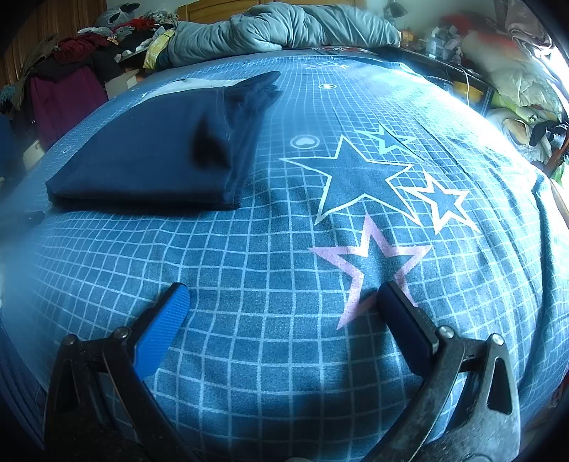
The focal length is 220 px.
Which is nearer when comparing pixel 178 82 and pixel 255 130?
pixel 255 130

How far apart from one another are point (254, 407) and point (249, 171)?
164 mm

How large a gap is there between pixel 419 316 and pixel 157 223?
169 millimetres

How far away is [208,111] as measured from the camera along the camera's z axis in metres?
0.183

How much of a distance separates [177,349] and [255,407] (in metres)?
0.047

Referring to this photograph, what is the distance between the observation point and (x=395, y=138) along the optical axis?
21.4 centimetres

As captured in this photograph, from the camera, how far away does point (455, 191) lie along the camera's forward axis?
15.8cm

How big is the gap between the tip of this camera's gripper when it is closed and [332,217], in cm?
5.7

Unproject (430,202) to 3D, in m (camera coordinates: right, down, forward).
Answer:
(0.124, -0.023, 0.150)

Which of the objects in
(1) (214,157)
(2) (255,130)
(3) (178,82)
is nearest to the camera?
(1) (214,157)

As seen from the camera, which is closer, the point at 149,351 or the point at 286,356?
the point at 149,351

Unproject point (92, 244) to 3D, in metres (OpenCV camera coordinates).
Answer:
(-0.154, 0.011, 0.130)

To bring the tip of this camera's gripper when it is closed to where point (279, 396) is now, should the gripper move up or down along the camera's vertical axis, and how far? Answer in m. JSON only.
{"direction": "down", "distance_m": 0.037}

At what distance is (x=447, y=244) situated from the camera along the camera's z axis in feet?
0.408

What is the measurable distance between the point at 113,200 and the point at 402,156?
0.286m

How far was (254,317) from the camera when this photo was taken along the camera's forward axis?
0.336 ft

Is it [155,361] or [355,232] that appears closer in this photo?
[155,361]

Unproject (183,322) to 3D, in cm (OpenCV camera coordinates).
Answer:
(-5.1, 4.8, 10.0)

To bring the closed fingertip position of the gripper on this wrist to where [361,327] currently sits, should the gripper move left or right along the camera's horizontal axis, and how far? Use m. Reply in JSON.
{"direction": "right", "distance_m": 0.039}

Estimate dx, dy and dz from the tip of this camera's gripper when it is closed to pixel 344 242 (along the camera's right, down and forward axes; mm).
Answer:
(37, -30, 0)

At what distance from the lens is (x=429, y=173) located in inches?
6.85

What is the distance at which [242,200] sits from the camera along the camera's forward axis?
0.507 ft

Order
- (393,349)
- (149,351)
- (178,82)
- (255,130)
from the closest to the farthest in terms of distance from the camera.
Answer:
(149,351) < (393,349) < (255,130) < (178,82)

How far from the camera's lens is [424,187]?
0.530ft

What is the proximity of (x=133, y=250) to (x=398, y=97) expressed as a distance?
0.467 m

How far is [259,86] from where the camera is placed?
0.243m

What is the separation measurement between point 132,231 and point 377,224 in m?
0.176
